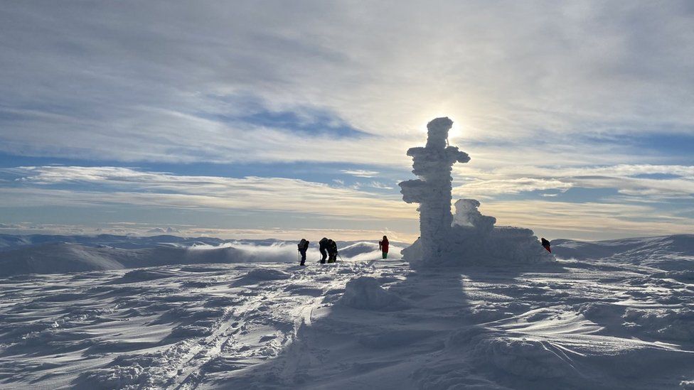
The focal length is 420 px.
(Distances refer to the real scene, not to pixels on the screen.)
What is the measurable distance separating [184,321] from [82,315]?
4175 mm

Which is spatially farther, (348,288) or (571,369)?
(348,288)

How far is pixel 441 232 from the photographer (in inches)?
1188

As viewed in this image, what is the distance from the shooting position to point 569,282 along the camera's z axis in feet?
60.1

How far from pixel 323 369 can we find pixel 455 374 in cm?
273

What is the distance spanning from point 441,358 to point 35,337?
1085 centimetres

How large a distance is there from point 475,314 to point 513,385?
5258mm

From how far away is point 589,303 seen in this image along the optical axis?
12039 millimetres

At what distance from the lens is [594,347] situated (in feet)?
26.1

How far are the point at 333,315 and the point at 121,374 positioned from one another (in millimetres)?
5978

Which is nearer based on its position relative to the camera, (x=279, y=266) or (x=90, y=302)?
(x=90, y=302)

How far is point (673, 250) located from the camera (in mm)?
49000

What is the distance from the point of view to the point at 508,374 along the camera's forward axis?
702 centimetres

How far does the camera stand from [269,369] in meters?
8.37

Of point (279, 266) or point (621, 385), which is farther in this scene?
point (279, 266)

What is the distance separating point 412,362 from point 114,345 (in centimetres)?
752

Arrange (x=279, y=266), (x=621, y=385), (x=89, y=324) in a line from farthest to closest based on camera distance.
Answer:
(x=279, y=266)
(x=89, y=324)
(x=621, y=385)

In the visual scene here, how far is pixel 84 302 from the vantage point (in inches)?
655

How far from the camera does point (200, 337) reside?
10.9m

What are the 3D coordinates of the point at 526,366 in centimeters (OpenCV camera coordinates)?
(300, 287, 701)

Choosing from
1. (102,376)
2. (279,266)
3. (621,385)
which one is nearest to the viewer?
(621,385)

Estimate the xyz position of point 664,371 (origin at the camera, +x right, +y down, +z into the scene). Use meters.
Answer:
(5.42, 3.01, 7.16)

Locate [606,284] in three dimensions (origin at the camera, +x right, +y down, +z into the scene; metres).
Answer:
(11.00, 3.79, 17.75)
